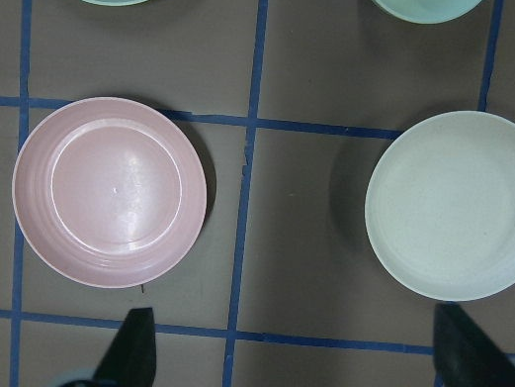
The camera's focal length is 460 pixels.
To be level with the cream-white plate near (463,198), the gripper must still advance 33.4 centimetres.
The approach-axis offset between the TCP and the pink plate near (109,188) is 33.8 centimetres.
The lateral move that lines the hand up with the cream-white plate near (463,198) is 20.8 centimetres to the right.
To center on the pink plate near (109,188), the arm must translate left.
